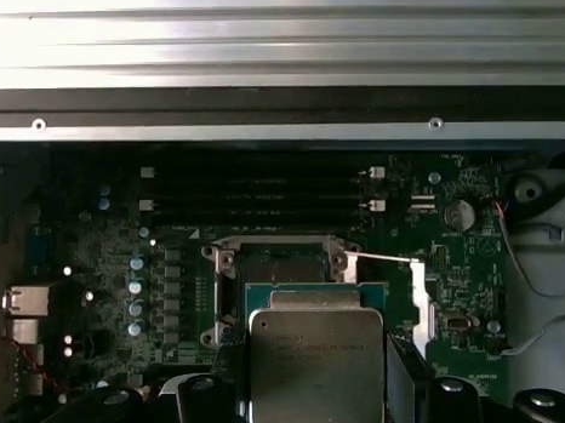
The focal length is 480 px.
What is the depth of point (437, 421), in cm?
9.4
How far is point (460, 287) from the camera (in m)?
0.305
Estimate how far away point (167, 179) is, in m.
0.312
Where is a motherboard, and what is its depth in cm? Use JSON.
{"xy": [161, 235], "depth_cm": 31.0}
